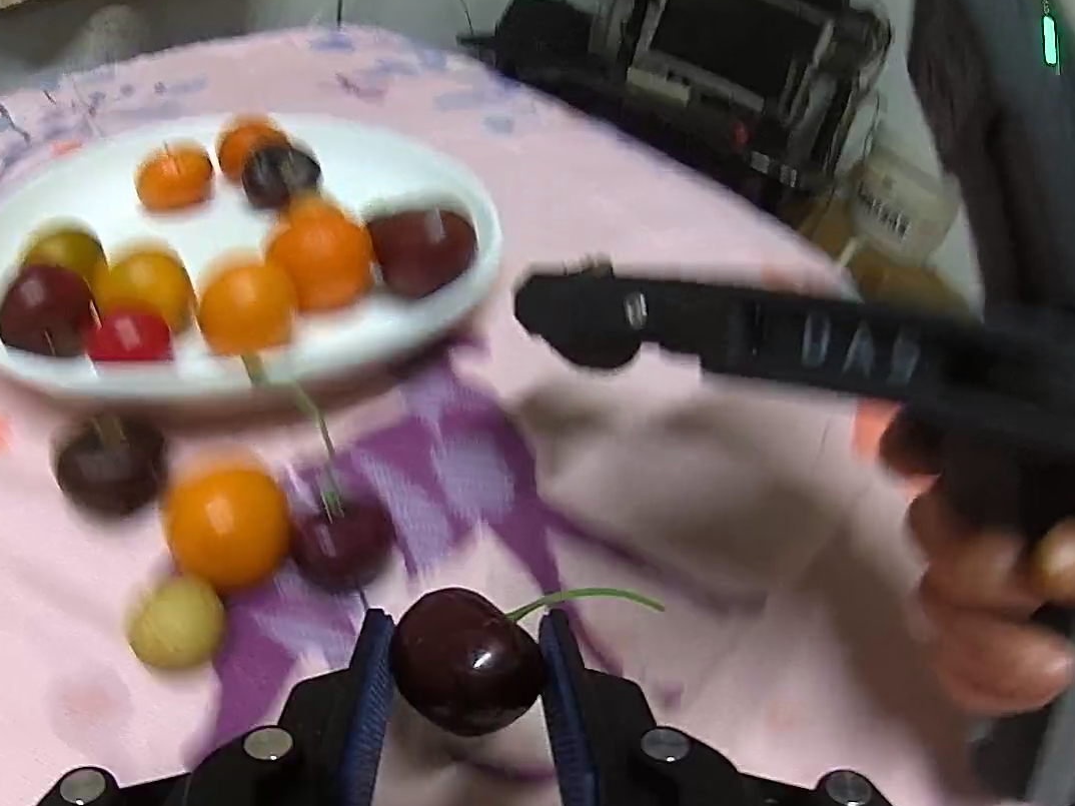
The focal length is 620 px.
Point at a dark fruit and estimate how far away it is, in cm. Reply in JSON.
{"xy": [469, 670], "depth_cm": 10.3}
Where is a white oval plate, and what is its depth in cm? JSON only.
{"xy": [374, 168], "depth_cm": 32.0}
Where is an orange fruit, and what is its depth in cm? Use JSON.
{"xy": [224, 517], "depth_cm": 14.8}
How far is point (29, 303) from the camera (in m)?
0.167
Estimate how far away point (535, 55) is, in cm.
101.0
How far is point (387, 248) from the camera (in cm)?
22.5
